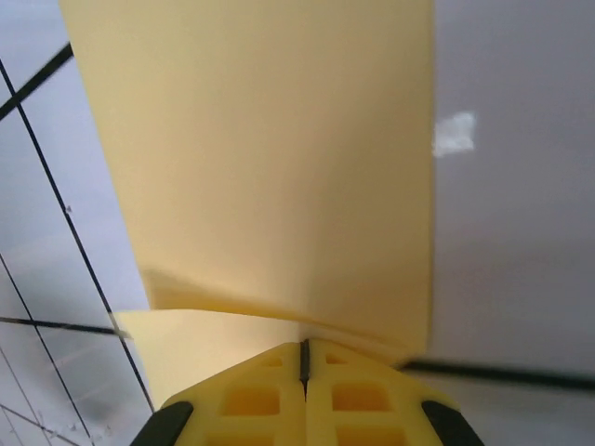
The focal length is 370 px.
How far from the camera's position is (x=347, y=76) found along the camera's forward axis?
0.223 feet

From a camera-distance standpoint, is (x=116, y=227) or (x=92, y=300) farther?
(x=92, y=300)

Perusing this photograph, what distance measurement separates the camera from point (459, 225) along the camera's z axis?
0.217 ft

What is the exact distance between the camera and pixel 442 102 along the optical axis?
61 mm

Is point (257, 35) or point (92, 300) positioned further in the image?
point (92, 300)

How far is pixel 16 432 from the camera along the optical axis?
0.359 metres

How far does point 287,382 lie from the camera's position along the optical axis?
69 millimetres

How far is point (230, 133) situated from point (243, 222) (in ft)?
0.074

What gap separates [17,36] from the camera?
0.122 m

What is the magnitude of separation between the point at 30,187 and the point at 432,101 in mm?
167

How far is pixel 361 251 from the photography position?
0.260 feet

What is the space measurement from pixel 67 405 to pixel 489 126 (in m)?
0.287

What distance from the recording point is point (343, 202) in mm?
77

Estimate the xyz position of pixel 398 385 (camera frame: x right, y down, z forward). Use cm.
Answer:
(1.9, 2.9, 6.7)

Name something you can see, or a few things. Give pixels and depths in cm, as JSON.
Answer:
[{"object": "paper", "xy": [271, 167], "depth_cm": 8.4}]

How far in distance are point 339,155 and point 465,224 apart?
27 millimetres

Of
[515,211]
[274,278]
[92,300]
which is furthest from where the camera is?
[92,300]

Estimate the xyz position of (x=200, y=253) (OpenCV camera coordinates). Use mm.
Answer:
(-29, 8, 109)
